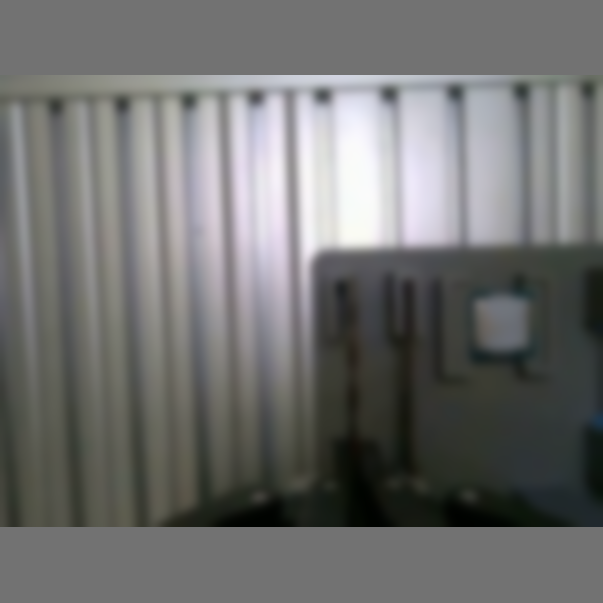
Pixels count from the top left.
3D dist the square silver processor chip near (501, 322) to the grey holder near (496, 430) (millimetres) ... 66
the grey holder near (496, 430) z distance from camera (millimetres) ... 247
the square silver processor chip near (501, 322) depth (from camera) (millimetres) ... 235
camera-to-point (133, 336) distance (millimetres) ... 264
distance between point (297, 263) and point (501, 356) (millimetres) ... 128
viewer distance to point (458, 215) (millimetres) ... 254
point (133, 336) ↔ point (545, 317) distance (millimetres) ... 239
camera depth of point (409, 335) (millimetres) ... 232
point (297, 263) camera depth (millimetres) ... 259
